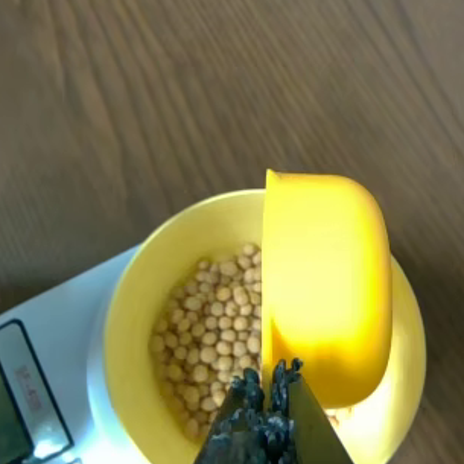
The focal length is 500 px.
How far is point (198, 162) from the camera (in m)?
0.298
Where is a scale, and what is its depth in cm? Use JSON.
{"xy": [38, 457], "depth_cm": 22.7}
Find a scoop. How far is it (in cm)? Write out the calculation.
Location: (326, 268)
Opposite edges: (263, 289), (390, 289)
Size in the image = 390 − 263 = 127 px
Physical size ≈ 3.0 cm
Distance from the camera = focal length × physical size / size in the image = 500 × 3.0 / 127 = 11.8 cm
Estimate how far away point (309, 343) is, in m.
0.110
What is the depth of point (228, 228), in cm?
21.9
